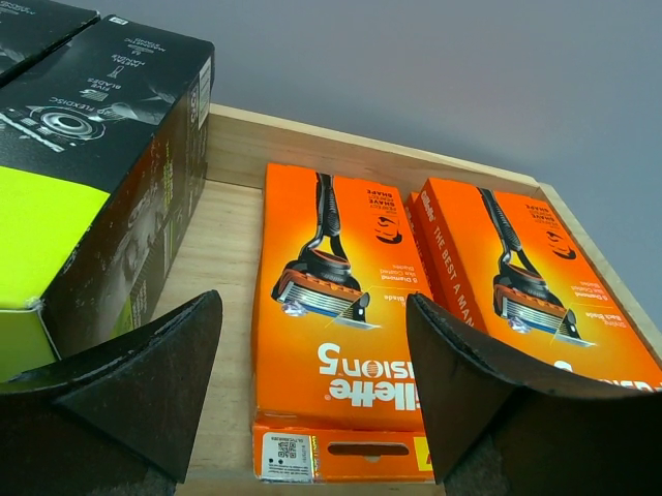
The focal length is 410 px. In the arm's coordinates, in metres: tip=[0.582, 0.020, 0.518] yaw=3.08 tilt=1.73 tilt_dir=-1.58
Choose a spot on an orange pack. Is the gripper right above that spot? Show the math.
Orange pack: at (338, 413)
Where the gripper would land: (290, 364)
Gap right in the picture ≈ 0.023 m
Gap up in the picture ≈ -0.018 m
Picture right, in the arm's axes = (cos(yaw), sin(yaw)) = (cos(3.08), sin(3.08)) = (-0.998, 0.062)
Picture up, in the arm's axes = (-sin(yaw), cos(yaw)) = (-0.062, -0.998)
Move = gap right × picture right + gap up × picture up = 0.023 × (-0.998, 0.062) + (-0.018) × (-0.062, -0.998) = (-0.022, 0.019) m
Target = tip + move = (0.582, 0.020) + (-0.022, 0.019) = (0.560, 0.039) m
Length of the move = √((-0.022)² + 0.019²) = 0.029 m
Lined up (within 0.02 m)? 0.029 ≥ 0.02, so no
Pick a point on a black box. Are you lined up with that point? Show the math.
Black box: at (104, 134)
Where the gripper would land: (290, 364)
Gap right in the picture ≈ -0.085 m
Gap up in the picture ≈ 0.031 m
Picture right, in the arm's axes = (cos(yaw), sin(yaw)) = (cos(3.08), sin(3.08)) = (-0.998, 0.062)
Picture up, in the arm's axes = (-sin(yaw), cos(yaw)) = (-0.062, -0.998)
Move = gap right × picture right + gap up × picture up = -0.085 × (-0.998, 0.062) + 0.031 × (-0.062, -0.998) = (0.083, -0.036) m
Target = tip + move = (0.582, 0.020) + (0.083, -0.036) = (0.665, -0.016) m
Length of the move = √(0.083² + (-0.036)²) = 0.090 m
Lined up (within 0.02 m)? 0.090 ≥ 0.02, so no
